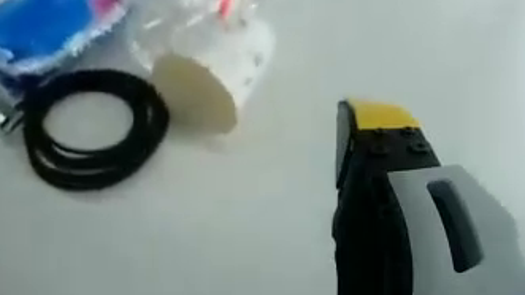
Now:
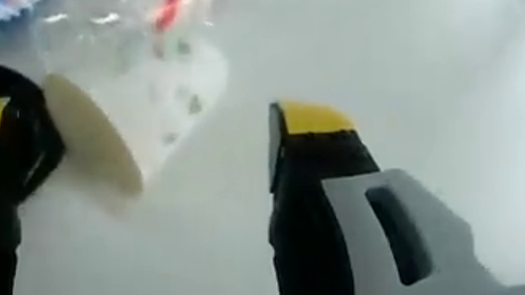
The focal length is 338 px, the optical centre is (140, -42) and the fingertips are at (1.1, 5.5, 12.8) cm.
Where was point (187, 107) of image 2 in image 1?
[253, 61]
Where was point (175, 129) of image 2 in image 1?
[249, 75]
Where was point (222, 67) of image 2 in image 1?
[270, 33]
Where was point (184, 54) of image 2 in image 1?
[243, 27]
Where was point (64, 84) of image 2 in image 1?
[177, 61]
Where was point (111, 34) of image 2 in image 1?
[194, 24]
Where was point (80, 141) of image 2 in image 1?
[183, 106]
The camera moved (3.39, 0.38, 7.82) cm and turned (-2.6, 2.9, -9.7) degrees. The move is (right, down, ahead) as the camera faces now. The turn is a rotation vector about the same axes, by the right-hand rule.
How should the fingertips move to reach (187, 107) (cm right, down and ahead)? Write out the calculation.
In image 1: (253, 61)
Lens distortion: significant, but it mostly cancels in the depth
With the camera's turn undone = (253, 61) rotated by (2.6, -2.9, 9.7) degrees = (216, 59)
Disparity in y = 59 - 107 = -48 px
Pixels from centre = 59 - (-42) = 101 px
Depth = (focal length * move down - pixels from centre * move ahead) / disparity = (338 * 0.38 - 101 * 7.82) / (-48) = (128.44 - 789.82) / (-48) = -661.38 / (-48) = 13.8 cm
Right of the camera ~ 2.1 cm
Down from the camera ~ 6.6 cm
From the fingertips = (right, down, depth) - fingertips = (2.1, 6.6, 13.8) - (1.1, 5.5, 12.8) = (1.0, 1.1, 1.0) cm
Between the fingers? maybe
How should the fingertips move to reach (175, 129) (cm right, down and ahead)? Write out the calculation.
In image 1: (249, 75)
Lens distortion: significant, but it mostly cancels in the depth
With the camera's turn undone = (249, 75) rotated by (2.6, -2.9, 9.7) degrees = (210, 71)
Disparity in y = 71 - 129 = -58 px
Pixels from centre = 71 - (-42) = 113 px
Depth = (focal length * move down - pixels from centre * move ahead) / disparity = (338 * 0.38 - 113 * 7.82) / (-58) = (128.44 - 883.66) / (-58) = -755.22 / (-58) = 13.0 cm
Right of the camera ~ 1.5 cm
Down from the camera ~ 7.3 cm
From the fingertips = (right, down, depth) - fingertips = (1.5, 7.3, 13.0) - (1.1, 5.5, 12.8) = (0.4, 1.8, 0.2) cm
Between the fingers? maybe
